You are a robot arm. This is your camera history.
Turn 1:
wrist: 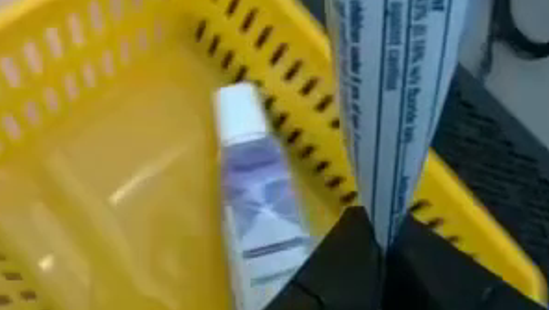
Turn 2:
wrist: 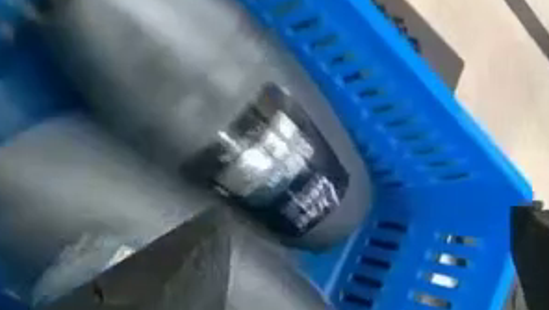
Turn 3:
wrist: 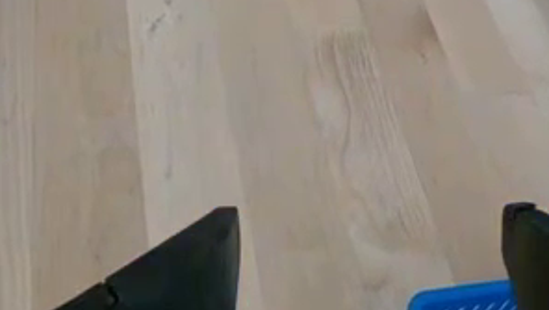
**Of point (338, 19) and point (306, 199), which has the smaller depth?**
point (306, 199)

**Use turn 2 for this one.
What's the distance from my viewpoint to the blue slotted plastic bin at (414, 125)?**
172 mm

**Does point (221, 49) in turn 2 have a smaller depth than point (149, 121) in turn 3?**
yep

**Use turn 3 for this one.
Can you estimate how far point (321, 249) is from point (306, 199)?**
26 mm

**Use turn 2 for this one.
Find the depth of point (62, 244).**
131 mm

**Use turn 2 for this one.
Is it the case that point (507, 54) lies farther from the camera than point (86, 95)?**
yep

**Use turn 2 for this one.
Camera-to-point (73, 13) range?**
129 mm

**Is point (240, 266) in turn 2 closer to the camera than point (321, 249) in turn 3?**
yep

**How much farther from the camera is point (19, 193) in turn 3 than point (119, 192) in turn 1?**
70 mm

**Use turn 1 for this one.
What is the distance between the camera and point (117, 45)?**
190 mm

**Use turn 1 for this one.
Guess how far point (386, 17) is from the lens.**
74 mm

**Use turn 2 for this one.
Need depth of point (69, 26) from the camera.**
130 mm

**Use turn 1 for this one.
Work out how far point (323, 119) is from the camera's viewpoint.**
187 mm

